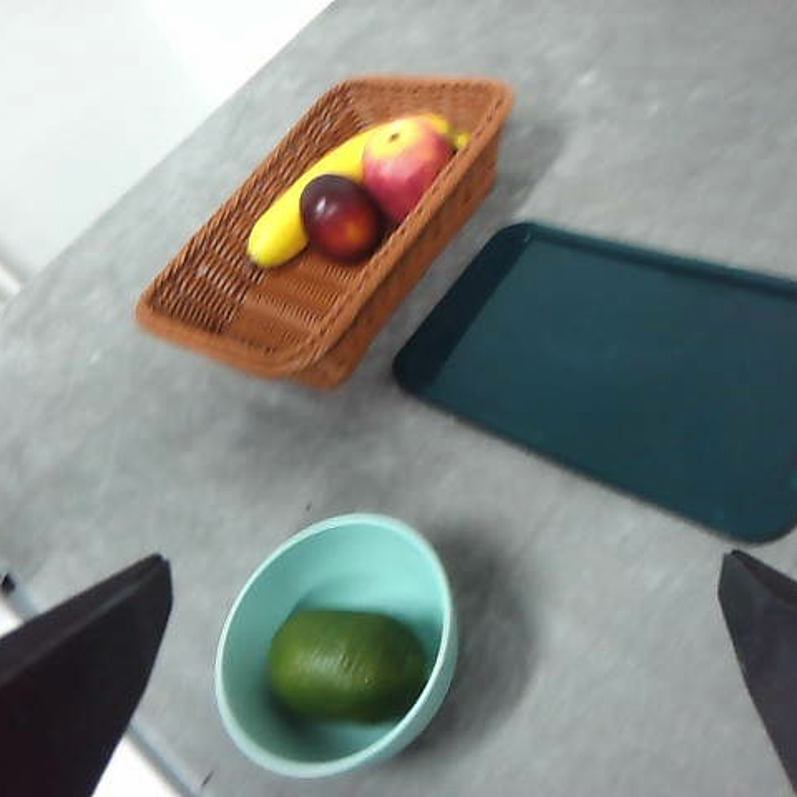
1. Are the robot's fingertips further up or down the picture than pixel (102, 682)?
up
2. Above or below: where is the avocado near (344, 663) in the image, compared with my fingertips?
below
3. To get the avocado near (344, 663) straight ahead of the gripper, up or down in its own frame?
down
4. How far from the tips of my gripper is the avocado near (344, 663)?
24.2cm
